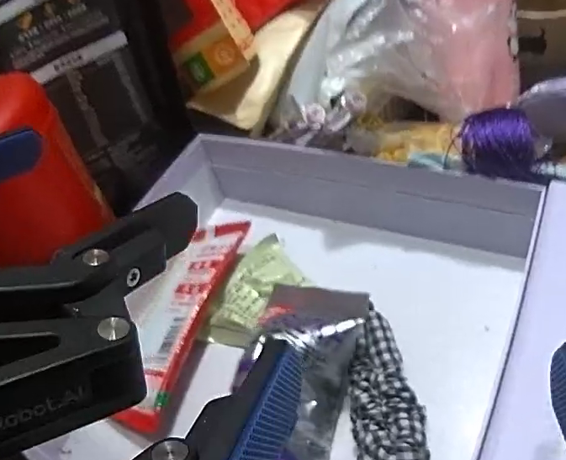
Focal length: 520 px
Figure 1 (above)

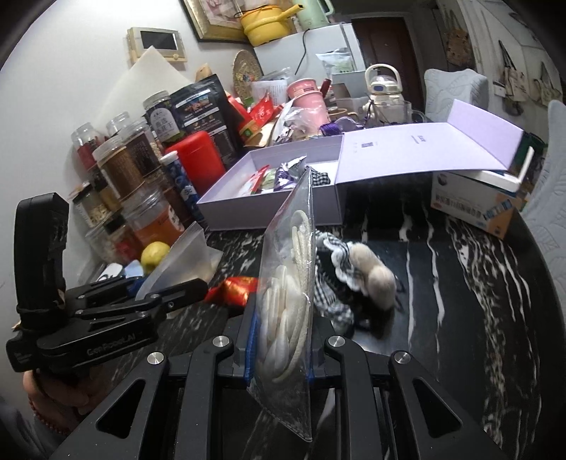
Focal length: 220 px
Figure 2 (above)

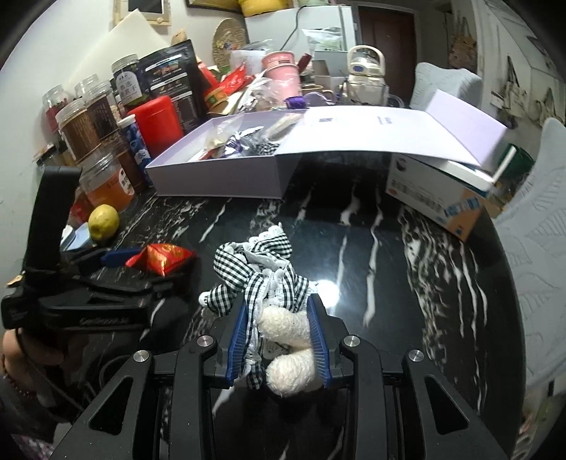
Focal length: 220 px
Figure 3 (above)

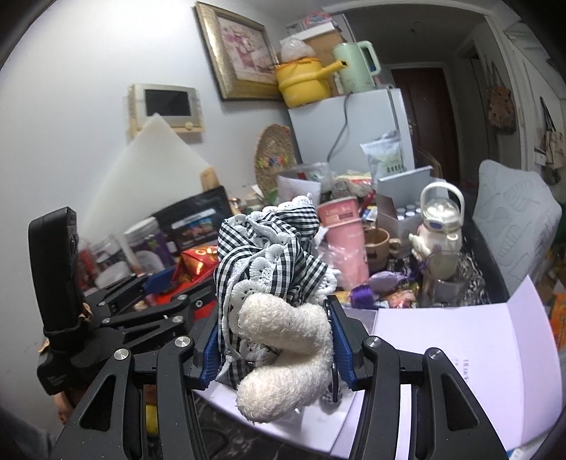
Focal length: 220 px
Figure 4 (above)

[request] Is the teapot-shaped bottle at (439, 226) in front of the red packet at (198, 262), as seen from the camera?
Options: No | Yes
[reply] No
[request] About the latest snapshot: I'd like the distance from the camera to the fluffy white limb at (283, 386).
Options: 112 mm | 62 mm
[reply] 62 mm
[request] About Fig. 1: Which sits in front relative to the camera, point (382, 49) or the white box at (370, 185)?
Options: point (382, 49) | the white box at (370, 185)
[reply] point (382, 49)
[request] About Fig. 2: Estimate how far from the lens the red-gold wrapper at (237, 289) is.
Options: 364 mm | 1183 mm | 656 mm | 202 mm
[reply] 202 mm
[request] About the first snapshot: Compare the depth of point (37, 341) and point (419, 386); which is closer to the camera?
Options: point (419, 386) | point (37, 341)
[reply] point (37, 341)
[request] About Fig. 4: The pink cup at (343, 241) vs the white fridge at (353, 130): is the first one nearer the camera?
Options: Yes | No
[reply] Yes
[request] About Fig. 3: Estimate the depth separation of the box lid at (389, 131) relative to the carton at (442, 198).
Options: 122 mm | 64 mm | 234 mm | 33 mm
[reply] 33 mm
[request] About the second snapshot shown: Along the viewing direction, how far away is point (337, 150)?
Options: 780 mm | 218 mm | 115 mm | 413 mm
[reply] 413 mm
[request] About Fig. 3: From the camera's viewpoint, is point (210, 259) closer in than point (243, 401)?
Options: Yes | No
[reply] No
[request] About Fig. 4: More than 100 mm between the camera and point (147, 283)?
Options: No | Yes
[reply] Yes
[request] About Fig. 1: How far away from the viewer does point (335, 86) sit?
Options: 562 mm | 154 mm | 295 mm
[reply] 295 mm
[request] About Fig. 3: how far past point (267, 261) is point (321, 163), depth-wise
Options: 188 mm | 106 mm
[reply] 188 mm
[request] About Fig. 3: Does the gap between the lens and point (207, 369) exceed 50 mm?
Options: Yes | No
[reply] Yes
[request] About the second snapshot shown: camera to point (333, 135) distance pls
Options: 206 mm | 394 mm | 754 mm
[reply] 394 mm
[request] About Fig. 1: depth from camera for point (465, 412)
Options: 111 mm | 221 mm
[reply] 221 mm
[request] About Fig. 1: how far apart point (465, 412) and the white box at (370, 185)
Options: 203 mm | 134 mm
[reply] 134 mm
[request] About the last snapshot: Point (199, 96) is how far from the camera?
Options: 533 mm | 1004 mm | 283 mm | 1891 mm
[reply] 533 mm
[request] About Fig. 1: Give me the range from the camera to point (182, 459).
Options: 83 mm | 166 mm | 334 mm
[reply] 83 mm
